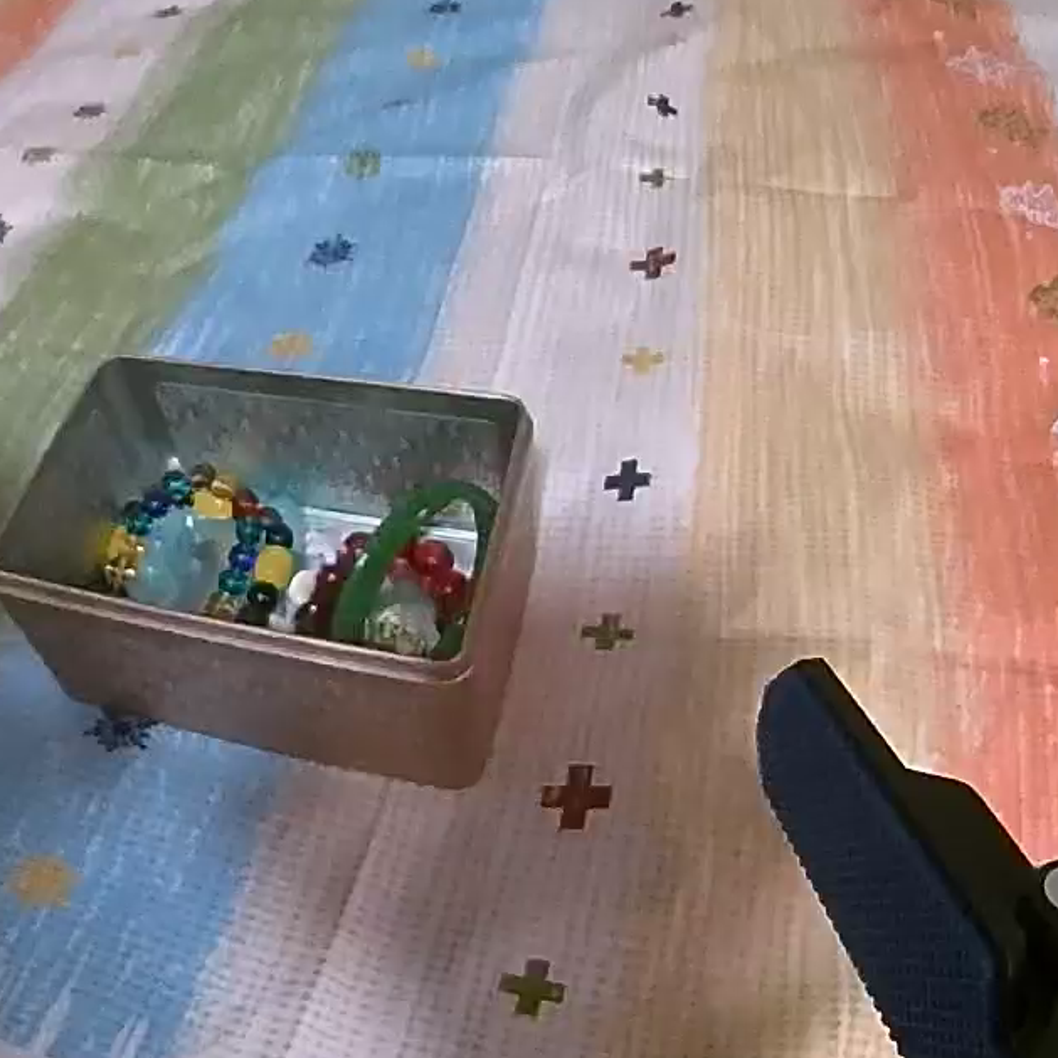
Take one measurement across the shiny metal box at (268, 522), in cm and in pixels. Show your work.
Actual span ≈ 11.1 cm
Endpoints: (224, 737), (299, 375)
Apparent span = √((299 - 224)² + (737 - 375)²) = 370 px
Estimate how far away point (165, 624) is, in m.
0.259
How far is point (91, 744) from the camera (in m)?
0.302
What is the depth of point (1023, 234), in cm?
39.7
